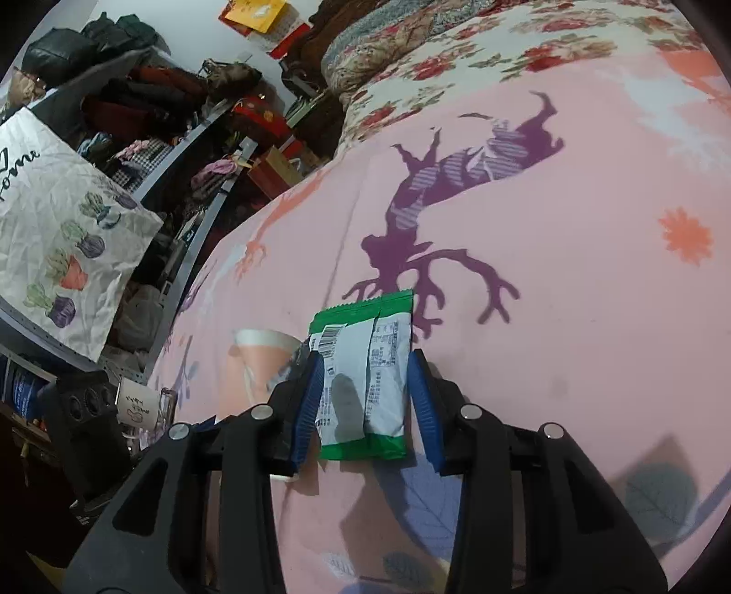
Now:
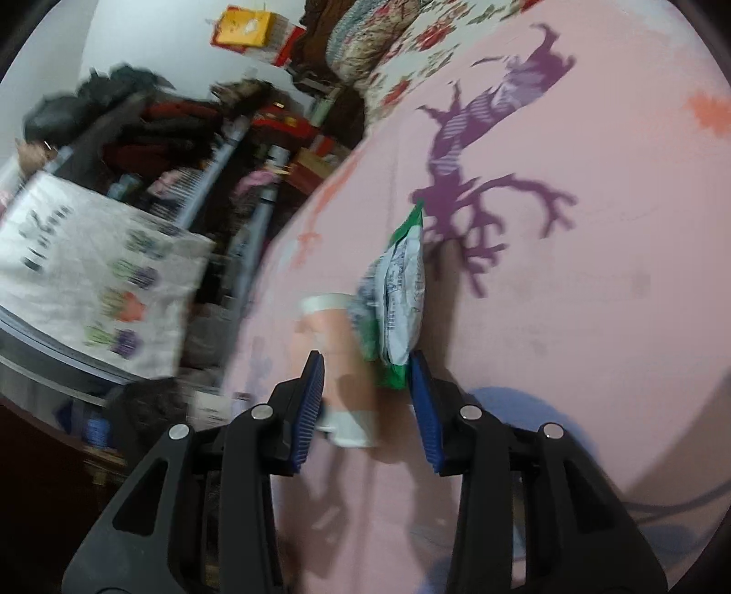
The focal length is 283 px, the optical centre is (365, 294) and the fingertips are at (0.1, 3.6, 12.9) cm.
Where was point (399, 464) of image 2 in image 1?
[315, 496]
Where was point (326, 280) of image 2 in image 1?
[263, 301]
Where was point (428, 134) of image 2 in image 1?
[396, 178]
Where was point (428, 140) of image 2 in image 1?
[394, 185]
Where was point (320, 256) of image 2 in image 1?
[262, 271]
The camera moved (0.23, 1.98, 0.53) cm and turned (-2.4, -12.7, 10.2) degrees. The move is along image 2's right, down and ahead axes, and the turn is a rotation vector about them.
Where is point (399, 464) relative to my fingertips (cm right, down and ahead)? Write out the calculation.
Match in image 1: (315, 496)
Lens distortion: too large to triangulate
Depth by eye ≈ 11.9 cm
Right of the camera ≈ 1.7 cm
Down from the camera ≈ 8.3 cm
Offset = (right, down, depth) − fingertips = (1.7, 8.3, 11.9) − (0.1, 3.6, 12.9) = (1.6, 4.7, -1.0) cm
Between the fingers? no
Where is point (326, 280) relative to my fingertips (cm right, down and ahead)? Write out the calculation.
Match in image 1: (263, 301)
Lens distortion: small
With the camera's turn undone = (263, 301) rotated by (2.4, 12.7, -10.2) degrees = (331, 301)
Parallax in y = 301 − 280 = 21 px
Pixels from centre = 301 − 294 = 7 px
Depth = (focal length × move down − pixels from centre × move ahead) / parallax = (283 × 1.98 − 7 × 0.53) / 21 = (560.34 − 3.71) / 21 = 556.63 / 21 = 26.5 cm
Right of the camera = (x − centre x) × depth / focal length = (326 − 365) × 26.5 / 283 = -3.7 cm
Down from the camera = (y − centre y) × depth / focal length = (280 − 294) × 26.5 / 283 = -1.3 cm
Offset = (right, down, depth) − fingertips = (-3.7, -1.3, 26.5) − (0.1, 3.6, 12.9) = (-3.8, -4.9, 13.6) cm
Between the fingers? no
